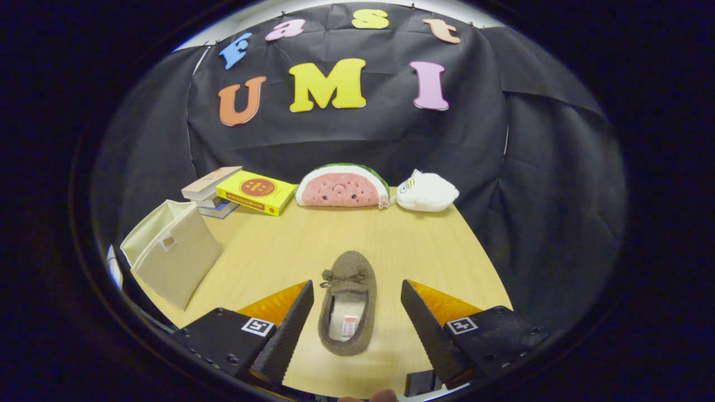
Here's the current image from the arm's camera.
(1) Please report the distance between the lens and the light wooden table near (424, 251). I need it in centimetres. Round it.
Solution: 39 centimetres
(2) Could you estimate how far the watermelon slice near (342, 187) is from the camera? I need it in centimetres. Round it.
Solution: 54 centimetres
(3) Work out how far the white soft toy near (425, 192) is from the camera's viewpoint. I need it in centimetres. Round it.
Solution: 50 centimetres
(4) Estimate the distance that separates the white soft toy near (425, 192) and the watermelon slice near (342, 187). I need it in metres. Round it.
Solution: 0.25 metres
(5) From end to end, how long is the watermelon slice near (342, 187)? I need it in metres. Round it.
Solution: 0.27 metres
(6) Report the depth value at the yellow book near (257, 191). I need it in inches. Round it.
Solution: 21 inches
